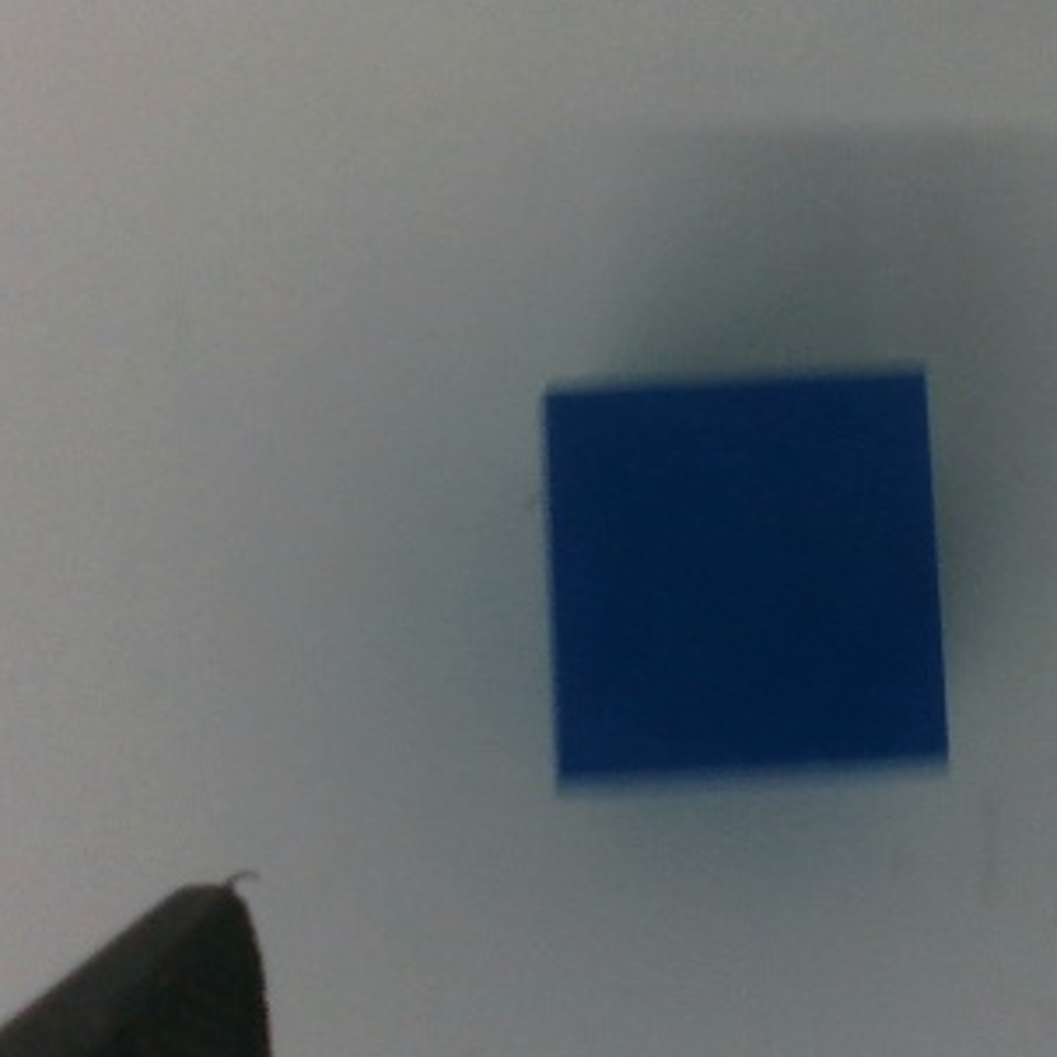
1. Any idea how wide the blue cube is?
0.049 m
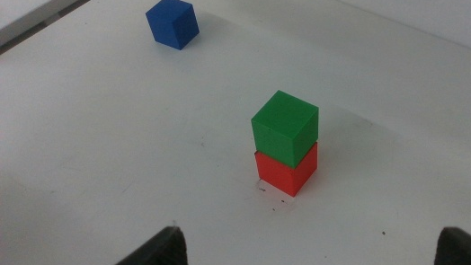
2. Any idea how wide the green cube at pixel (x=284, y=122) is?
0.069 m
